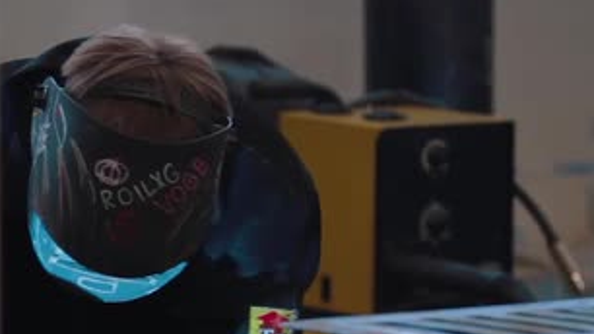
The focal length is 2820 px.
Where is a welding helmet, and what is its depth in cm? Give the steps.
Pixel: (119, 195)
Edge pixels: (32, 121), (189, 257)
Size in the image = √((189 - 32)² + (257 - 121)²) = 208 px
Actual size ≈ 25.7 cm
Distance = focal length × actual size / size in the image = 2820 × 25.7 / 208 = 348.4 cm
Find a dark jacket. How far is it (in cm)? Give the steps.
Pixel: (197, 298)
Edge pixels: (2, 267), (317, 255)
Size in the image = √((317 - 2)² + (267 - 255)²) = 315 px
Actual size ≈ 40.8 cm
Distance = focal length × actual size / size in the image = 2820 × 40.8 / 315 = 365.3 cm
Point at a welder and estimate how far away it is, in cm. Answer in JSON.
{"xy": [146, 220], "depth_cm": 348.8}
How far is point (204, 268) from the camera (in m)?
3.662
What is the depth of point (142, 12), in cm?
530.2
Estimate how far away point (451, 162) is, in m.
4.432
